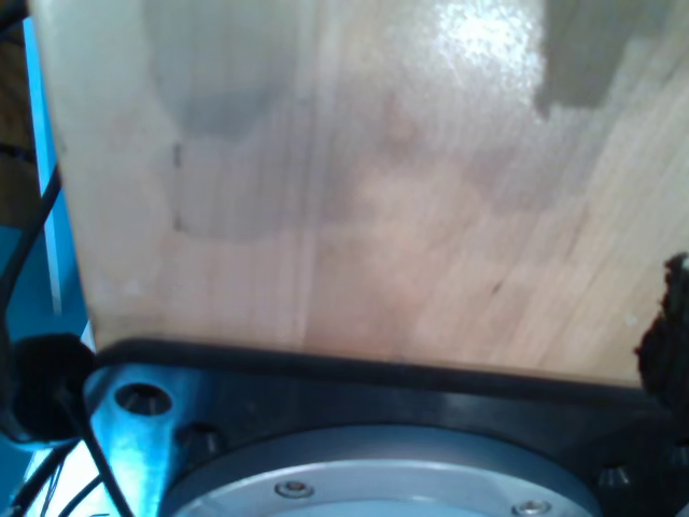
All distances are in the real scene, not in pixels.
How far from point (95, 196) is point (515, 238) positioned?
0.238 feet

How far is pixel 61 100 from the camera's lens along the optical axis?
99 millimetres

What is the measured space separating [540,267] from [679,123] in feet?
0.110

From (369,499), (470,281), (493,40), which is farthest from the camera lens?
(369,499)

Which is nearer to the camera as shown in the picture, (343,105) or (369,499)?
(343,105)

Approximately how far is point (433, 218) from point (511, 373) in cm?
4.7

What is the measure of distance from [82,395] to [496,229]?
3.85 inches

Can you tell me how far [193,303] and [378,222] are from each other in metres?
0.041

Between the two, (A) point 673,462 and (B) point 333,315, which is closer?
(B) point 333,315

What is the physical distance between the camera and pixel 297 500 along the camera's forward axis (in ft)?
0.477

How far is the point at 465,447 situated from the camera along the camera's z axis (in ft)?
0.455

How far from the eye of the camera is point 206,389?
0.453 feet

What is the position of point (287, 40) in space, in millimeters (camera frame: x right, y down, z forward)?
(-8, -31, 92)

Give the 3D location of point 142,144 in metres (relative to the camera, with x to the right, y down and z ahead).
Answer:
(-0.031, -0.019, 0.104)

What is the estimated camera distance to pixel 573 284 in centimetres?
12.4

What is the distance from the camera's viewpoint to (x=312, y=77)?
96mm

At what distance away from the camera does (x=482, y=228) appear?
0.376 ft

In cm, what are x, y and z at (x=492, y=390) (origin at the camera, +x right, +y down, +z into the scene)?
(3.2, 2.7, 14.0)

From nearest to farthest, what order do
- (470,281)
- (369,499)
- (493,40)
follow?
(493,40) < (470,281) < (369,499)

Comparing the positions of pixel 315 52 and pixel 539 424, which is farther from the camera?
pixel 539 424

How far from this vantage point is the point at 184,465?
0.154 metres

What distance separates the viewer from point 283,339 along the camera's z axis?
0.135m

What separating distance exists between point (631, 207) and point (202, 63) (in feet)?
0.240
